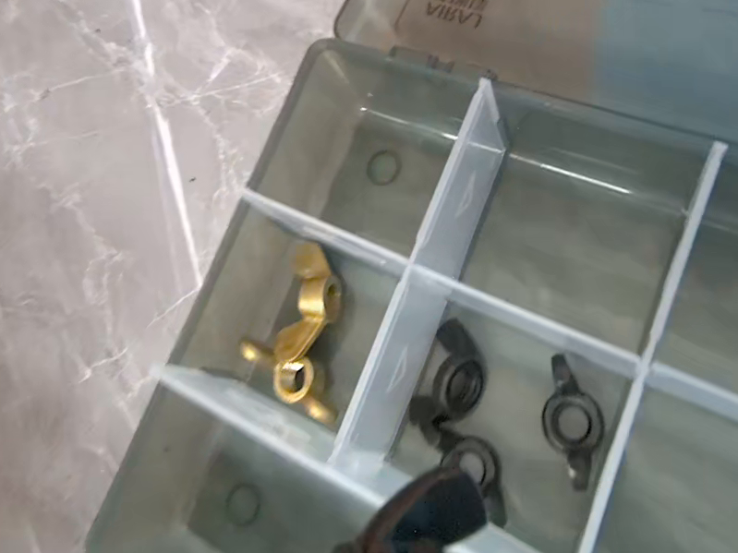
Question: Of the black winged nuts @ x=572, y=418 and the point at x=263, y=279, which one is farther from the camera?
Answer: The point at x=263, y=279

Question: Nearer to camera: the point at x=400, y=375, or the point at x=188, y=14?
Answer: The point at x=400, y=375

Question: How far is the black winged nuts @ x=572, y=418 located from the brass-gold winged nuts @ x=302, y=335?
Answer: 10.5cm

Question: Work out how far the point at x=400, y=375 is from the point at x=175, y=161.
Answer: 16.6cm

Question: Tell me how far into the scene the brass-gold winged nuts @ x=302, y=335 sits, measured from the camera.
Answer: 24.9cm

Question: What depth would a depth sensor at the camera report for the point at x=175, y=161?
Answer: 31.1cm

